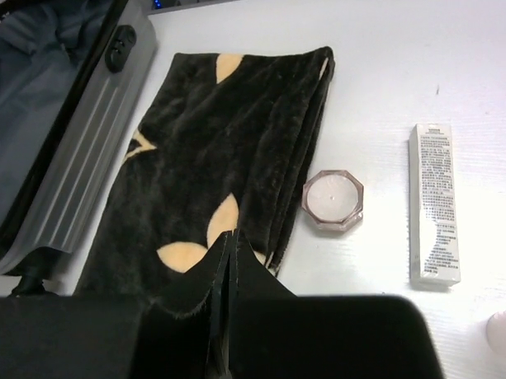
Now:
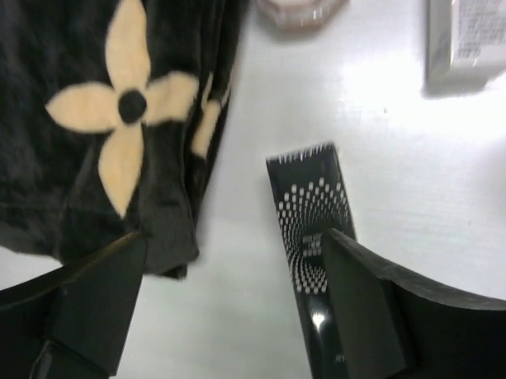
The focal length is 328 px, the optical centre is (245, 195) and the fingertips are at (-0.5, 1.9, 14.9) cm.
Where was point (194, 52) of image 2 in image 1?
[265, 239]
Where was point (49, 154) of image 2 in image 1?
[153, 282]
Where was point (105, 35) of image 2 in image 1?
[210, 219]
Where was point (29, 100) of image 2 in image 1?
[147, 244]
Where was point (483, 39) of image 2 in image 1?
[438, 263]
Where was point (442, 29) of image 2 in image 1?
[416, 251]
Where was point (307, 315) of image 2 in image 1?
out of view
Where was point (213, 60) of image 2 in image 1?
[275, 244]
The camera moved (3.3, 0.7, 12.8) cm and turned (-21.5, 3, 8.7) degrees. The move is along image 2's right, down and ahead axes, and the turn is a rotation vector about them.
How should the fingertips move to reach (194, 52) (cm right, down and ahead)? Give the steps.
Same point in image 1: (265, 239)
Lens distortion: small
With the camera's turn undone = (265, 239) rotated by (21.5, -3, -8.7) degrees = (245, 112)
Parallax in y = 112 − 52 = 60 px
Pixels from centre = 112 − 195 = -83 px
Depth = (focal length × move down − pixels from centre × move ahead) / parallax = (328 × 0.7 − (-83) × 12.8) / 60 = (229.6 − (-1062.4)) / 60 = 1292 / 60 = 21.5 cm
Right of the camera = (x − centre x) × depth / focal length = (194 − 245) × 21.5 / 328 = -3.3 cm
Down from the camera = (y − centre y) × depth / focal length = (52 − 195) × 21.5 / 328 = -9.4 cm
Offset = (right, down, depth) − fingertips = (-3.3, -9.4, 21.5) − (-0.5, 1.9, 14.9) = (-2.8, -11.3, 6.6) cm
If I closed now, would that point be between the fingertips? no
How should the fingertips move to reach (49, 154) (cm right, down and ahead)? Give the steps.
Same point in image 1: (153, 282)
Lens distortion: small
With the camera's turn undone = (153, 282) rotated by (21.5, -3, -8.7) degrees = (142, 172)
Parallax in x = 142 − 49 = 93 px
Pixels from centre = 142 − 245 = -103 px
Depth = (focal length × move right − pixels from centre × move ahead) / parallax = (328 × 3.3 − (-103) × 12.8) / 93 = (1082.4 − (-1318.4)) / 93 = 2400.8 / 93 = 25.8 cm
Right of the camera ≈ -15.6 cm
Down from the camera ≈ -3.3 cm
Offset = (right, down, depth) − fingertips = (-15.6, -3.3, 25.8) − (-0.5, 1.9, 14.9) = (-15.1, -5.2, 10.9) cm
If I closed now, would that point be between the fingertips? no
